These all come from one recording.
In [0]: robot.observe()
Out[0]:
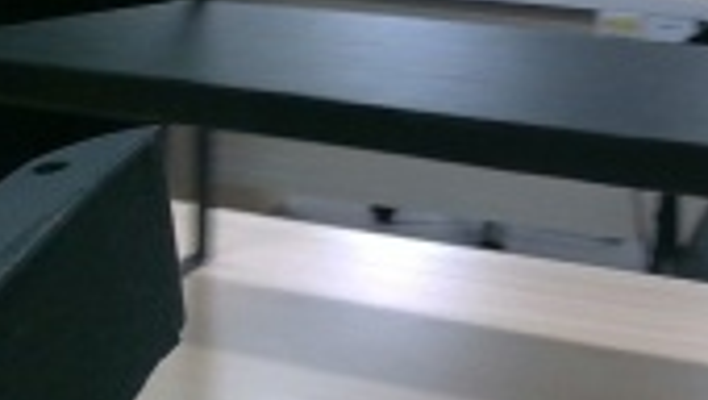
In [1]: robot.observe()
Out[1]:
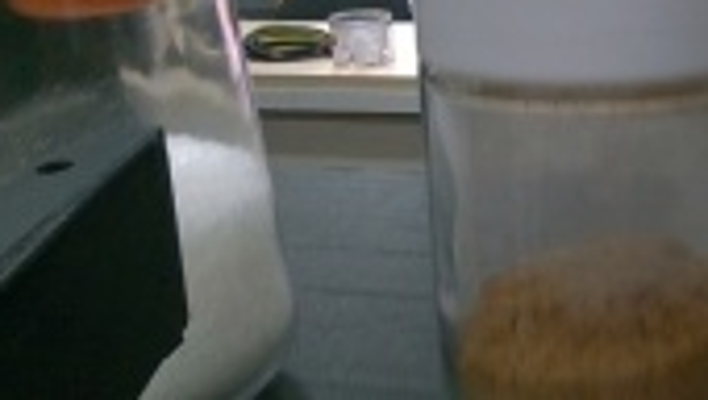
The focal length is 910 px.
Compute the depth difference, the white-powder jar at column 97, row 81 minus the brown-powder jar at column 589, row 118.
About 5.1 centimeters.
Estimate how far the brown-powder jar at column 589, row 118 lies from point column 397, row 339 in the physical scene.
About 12.1 centimeters.
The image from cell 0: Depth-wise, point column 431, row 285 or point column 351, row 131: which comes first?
Point column 351, row 131.
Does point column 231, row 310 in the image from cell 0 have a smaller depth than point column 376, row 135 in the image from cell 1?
Yes.
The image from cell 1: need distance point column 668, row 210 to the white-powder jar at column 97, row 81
About 10.8 centimeters.
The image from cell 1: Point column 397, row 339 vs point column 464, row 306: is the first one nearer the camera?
No.
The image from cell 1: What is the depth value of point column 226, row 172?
About 19.4 centimeters.
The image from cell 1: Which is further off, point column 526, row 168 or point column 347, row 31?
Point column 347, row 31.
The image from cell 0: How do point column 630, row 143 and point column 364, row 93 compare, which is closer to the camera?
Point column 630, row 143.
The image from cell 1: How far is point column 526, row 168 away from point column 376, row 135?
About 142.6 centimeters.
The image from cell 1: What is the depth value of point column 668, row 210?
About 13.2 centimeters.
